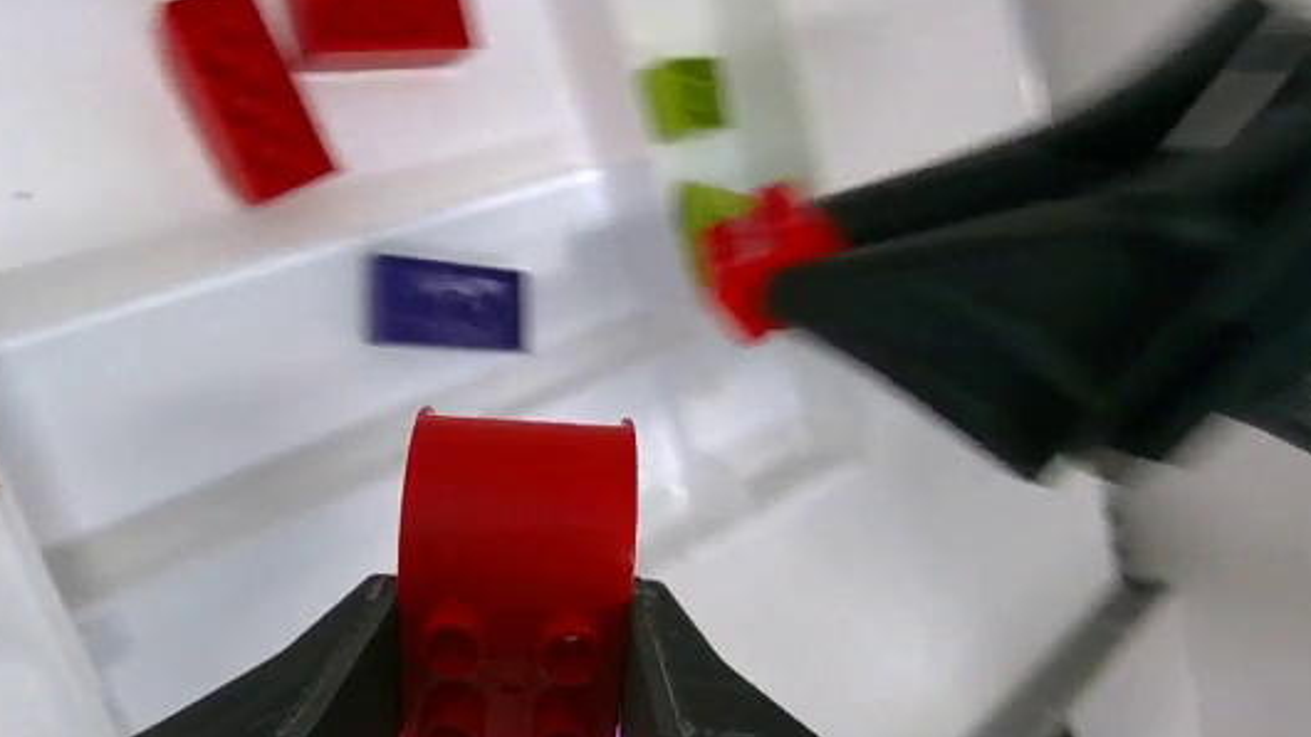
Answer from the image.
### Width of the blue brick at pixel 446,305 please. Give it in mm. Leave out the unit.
30

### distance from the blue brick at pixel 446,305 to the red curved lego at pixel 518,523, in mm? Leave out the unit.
244

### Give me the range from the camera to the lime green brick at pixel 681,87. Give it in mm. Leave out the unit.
419

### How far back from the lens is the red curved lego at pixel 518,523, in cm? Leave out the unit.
13.1

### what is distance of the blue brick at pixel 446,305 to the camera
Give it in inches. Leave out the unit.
14.2

